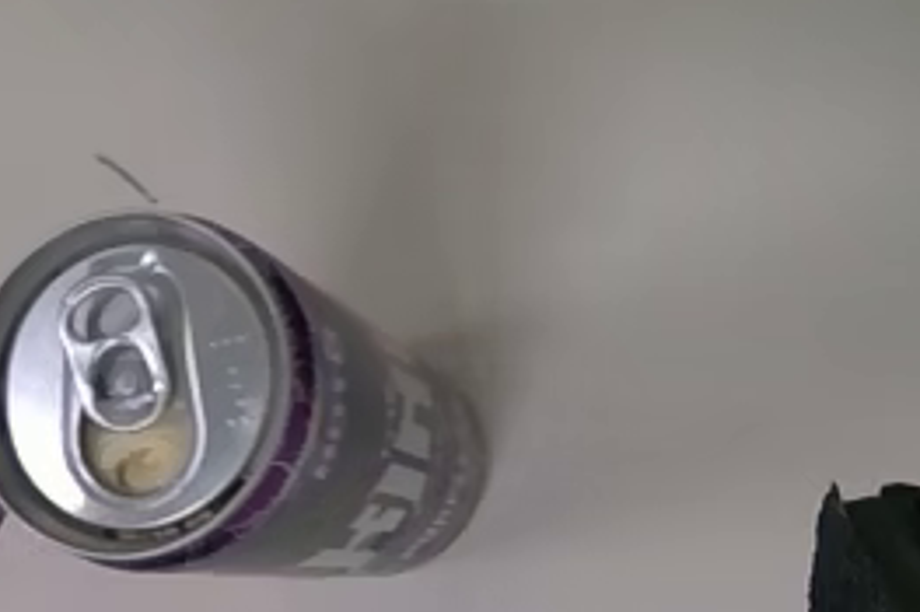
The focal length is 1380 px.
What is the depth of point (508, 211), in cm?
35.4
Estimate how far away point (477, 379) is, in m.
0.35
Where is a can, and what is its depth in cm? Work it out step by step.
Location: (176, 407)
Edge pixels: (131, 568), (309, 283)
Span in pixels = √((309 − 131)² + (568 − 283)²) = 336 px
Actual span ≈ 5.1 cm
Distance = focal length × actual span / span in pixels = 1380 × 5.1 / 336 = 20.9 cm
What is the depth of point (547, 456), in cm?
34.6
